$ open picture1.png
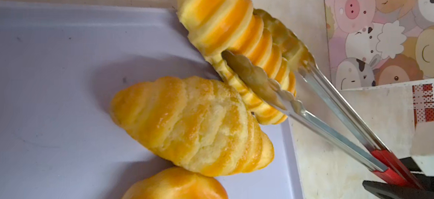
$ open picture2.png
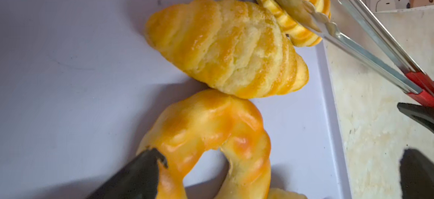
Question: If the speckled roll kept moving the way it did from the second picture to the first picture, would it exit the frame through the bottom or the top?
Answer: the bottom

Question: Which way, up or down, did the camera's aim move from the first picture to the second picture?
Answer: down

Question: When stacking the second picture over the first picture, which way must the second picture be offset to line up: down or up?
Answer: down

